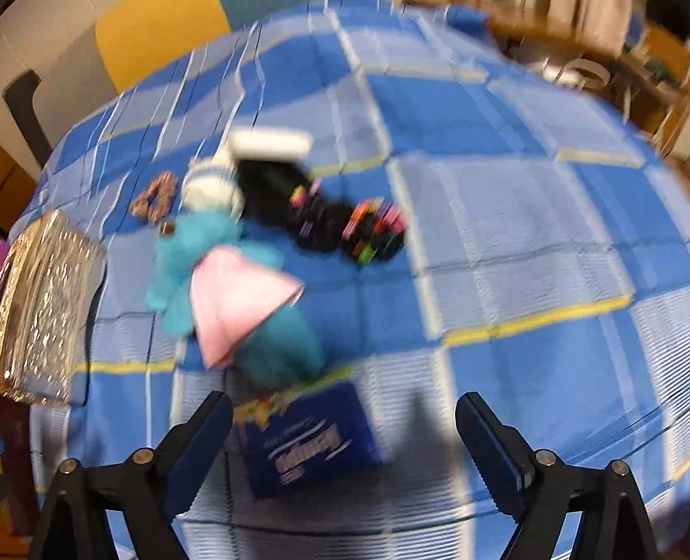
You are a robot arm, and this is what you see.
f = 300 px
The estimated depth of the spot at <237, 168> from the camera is 8.5 inches.
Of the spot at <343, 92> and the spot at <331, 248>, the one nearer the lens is the spot at <331, 248>.
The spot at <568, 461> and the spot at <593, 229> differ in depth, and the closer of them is the spot at <568, 461>.
